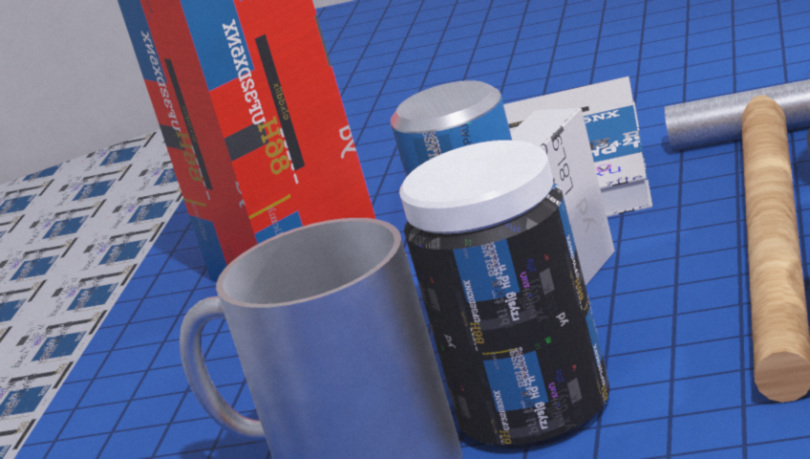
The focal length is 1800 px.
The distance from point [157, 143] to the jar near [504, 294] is 3189 mm.
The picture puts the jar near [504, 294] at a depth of 759 mm.
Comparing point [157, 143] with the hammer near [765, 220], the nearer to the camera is the hammer near [765, 220].
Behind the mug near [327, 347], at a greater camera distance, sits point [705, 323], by 119 mm.
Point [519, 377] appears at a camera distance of 774 mm.
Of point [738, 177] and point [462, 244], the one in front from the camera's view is point [462, 244].
